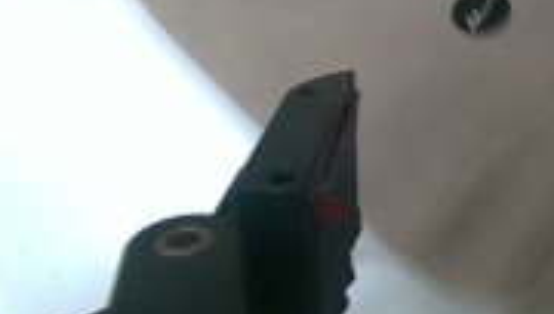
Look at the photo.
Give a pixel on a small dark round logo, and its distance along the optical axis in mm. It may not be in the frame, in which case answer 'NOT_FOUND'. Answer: [481, 13], 173 mm
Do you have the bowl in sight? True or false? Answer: False.
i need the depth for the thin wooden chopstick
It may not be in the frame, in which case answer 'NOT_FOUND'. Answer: NOT_FOUND
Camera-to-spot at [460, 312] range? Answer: 160 mm.
